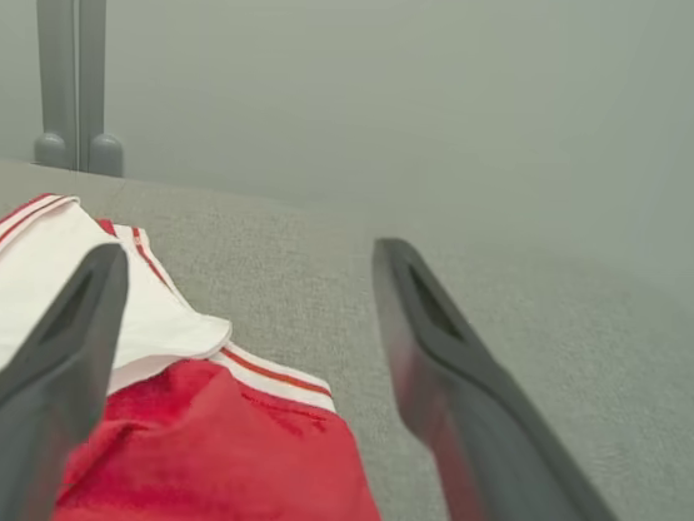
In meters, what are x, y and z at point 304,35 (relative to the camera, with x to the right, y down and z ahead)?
(-0.045, -0.244, 0.660)

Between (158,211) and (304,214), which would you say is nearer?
(158,211)

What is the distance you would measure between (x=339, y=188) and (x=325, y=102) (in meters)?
0.12

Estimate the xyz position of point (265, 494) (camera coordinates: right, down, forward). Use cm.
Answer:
(-2.6, 7.5, 20.3)

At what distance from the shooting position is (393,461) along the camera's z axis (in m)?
0.27

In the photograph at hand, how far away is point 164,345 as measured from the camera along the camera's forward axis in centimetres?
25.5

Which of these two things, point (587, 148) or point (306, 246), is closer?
point (306, 246)

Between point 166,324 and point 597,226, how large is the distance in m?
0.70

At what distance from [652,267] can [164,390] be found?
79.9 cm

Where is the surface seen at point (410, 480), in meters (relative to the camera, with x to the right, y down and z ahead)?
(0.024, 0.088, 0.265)

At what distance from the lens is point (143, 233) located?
0.33 m

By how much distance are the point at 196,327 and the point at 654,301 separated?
1.061ft

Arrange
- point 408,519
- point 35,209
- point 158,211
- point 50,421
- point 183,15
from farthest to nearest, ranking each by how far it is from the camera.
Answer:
point 183,15 → point 158,211 → point 35,209 → point 408,519 → point 50,421

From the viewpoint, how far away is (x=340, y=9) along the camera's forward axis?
648mm

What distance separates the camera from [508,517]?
0.222 ft

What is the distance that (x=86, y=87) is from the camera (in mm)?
668

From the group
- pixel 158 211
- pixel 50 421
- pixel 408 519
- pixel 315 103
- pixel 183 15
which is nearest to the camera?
pixel 50 421

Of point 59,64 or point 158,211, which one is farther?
point 59,64

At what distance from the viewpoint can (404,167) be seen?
0.77m

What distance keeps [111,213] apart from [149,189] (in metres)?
0.04

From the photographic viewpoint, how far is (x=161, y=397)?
0.24m

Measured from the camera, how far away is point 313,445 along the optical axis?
23.8 centimetres

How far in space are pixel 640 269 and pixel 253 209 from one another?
2.153 ft
